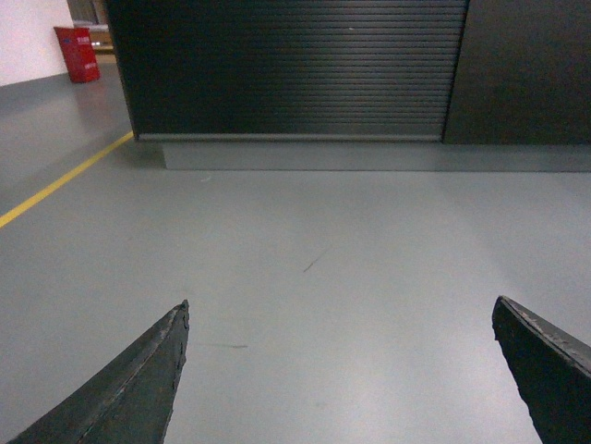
quick q: pixel (380, 120) under 200 centimetres from the cam? Reply YES or NO.
YES
how far pixel (305, 399) from pixel (404, 50)
Measure in centimetres.
about 130 centimetres
Tell me if pixel (373, 43) is beyond 200 centimetres from the camera. Reply YES or NO.
NO
